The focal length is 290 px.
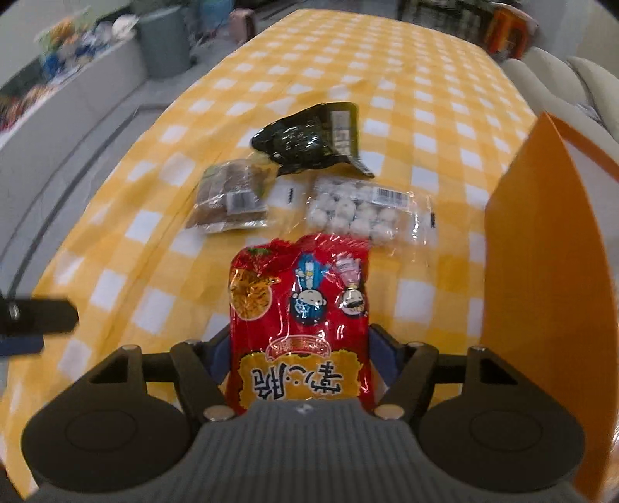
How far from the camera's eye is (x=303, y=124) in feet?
0.711

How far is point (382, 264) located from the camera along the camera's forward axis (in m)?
0.198

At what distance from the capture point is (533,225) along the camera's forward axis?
0.140 m

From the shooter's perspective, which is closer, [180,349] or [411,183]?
[180,349]

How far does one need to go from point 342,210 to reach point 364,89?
233 millimetres

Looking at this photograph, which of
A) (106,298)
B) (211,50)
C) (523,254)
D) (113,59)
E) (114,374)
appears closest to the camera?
(114,374)

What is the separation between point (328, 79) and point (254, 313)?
35.5 centimetres

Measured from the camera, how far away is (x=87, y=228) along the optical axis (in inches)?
8.05

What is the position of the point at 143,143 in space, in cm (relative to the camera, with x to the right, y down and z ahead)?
(-18.3, -13.2, 27.2)

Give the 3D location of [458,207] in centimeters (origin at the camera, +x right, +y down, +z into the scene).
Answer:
(13.5, -4.6, 22.8)

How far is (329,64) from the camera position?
1.218ft

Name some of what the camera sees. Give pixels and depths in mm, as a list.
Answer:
- checked cloth (155,217): 217 mm
- orange box (542,271): 121 mm
- red packet (298,321): 114 mm

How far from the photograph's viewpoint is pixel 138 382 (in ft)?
0.205

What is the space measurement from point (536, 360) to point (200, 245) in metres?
0.224

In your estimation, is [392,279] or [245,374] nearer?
[245,374]

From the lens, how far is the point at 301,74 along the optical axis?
0.350 metres

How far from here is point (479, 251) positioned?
0.207m

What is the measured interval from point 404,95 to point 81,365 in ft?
1.478
